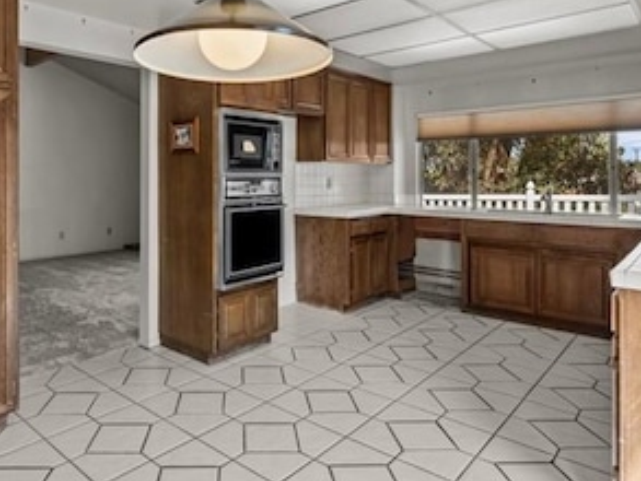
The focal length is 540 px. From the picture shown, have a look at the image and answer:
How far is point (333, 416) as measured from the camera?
2930 mm

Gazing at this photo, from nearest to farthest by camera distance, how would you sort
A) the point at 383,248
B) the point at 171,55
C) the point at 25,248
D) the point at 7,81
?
the point at 171,55 < the point at 7,81 < the point at 383,248 < the point at 25,248

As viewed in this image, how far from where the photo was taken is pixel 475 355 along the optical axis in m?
3.95

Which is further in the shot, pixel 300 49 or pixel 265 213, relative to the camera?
pixel 265 213

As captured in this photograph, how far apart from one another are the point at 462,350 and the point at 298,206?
6.20 ft

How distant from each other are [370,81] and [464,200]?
1534 mm

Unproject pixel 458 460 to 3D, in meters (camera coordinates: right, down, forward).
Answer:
(0.55, 0.90, 2.57)

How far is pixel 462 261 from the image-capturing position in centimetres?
501

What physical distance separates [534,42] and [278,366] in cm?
331

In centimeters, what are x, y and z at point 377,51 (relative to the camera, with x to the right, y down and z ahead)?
(47, -170, 473)

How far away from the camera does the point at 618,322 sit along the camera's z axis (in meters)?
2.09

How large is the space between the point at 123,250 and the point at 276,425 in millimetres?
6845

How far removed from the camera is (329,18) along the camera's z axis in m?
3.65

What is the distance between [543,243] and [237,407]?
2.86 meters

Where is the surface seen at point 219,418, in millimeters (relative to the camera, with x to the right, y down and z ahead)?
(-539, 877, 2848)

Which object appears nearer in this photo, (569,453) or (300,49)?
(300,49)

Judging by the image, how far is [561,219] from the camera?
15.2 feet

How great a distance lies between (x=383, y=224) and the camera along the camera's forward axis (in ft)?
17.3

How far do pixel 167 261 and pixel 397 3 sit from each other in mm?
2334

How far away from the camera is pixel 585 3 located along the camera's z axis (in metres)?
3.54

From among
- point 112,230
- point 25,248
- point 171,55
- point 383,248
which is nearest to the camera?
point 171,55

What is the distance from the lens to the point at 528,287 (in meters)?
4.73
